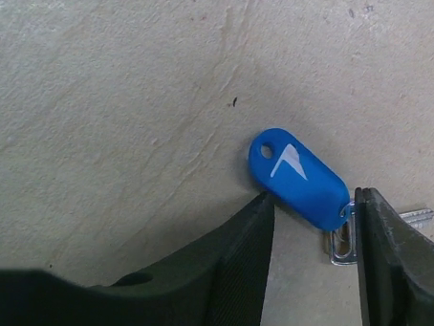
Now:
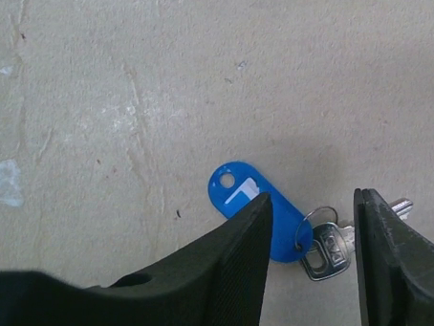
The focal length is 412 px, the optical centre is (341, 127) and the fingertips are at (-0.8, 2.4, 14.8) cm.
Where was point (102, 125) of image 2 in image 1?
out of view
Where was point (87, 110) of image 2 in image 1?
out of view
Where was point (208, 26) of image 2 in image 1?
out of view
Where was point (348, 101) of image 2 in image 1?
[423, 98]
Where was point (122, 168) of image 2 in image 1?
[212, 21]
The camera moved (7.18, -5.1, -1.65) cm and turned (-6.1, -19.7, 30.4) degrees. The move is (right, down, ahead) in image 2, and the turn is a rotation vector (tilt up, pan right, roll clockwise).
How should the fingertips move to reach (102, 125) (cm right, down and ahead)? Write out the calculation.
Same point in image 1: out of view, so can't triangulate
Estimated depth ≈ 15.5 cm
Right of the camera = (x - centre x) · depth / focal length = (102 - 341) · 15.5 / 412 = -9.0 cm
Down from the camera = (y - centre y) · depth / focal length = (125 - 127) · 15.5 / 412 = -0.1 cm
From the fingertips = (right, down, depth) - fingertips = (-9.0, -0.1, 15.5) - (-0.8, 2.4, 14.8) = (-8.2, -2.5, 0.7) cm
Between the fingers? no
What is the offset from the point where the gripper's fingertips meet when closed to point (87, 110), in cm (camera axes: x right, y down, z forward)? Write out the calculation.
Same point in image 1: out of view, so can't triangulate
Estimated depth ≈ 15.4 cm
Right of the camera = (x - centre x) · depth / focal length = (87 - 341) · 15.4 / 412 = -9.5 cm
Down from the camera = (y - centre y) · depth / focal length = (110 - 127) · 15.4 / 412 = -0.6 cm
From the fingertips = (right, down, depth) - fingertips = (-9.5, -0.6, 15.4) - (-0.8, 2.4, 14.8) = (-8.7, -3.0, 0.6) cm
Between the fingers? no
